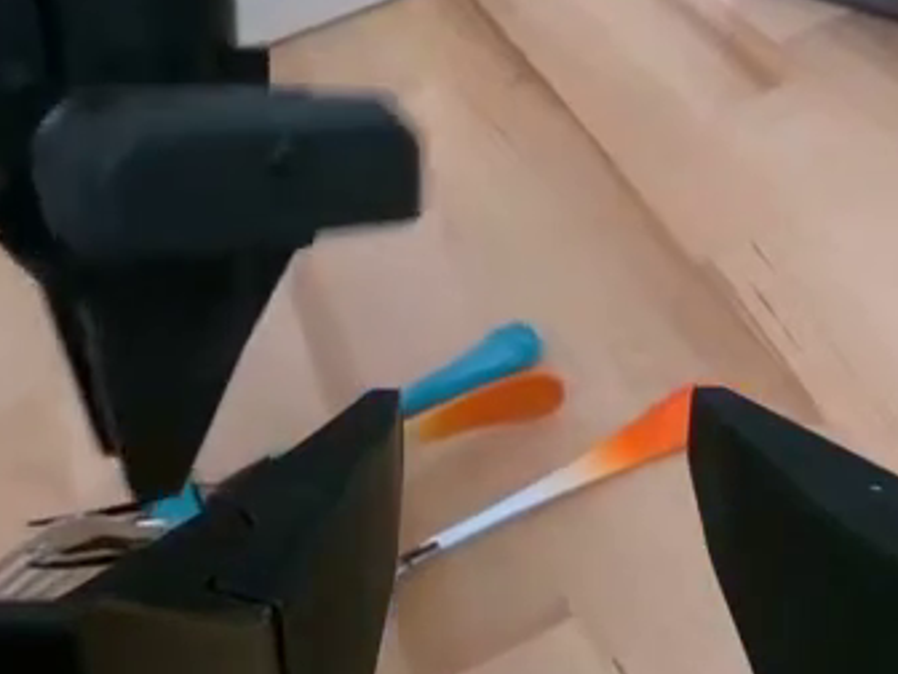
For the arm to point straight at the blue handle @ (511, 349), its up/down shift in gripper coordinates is 3in down.
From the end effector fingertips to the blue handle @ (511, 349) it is 7in.
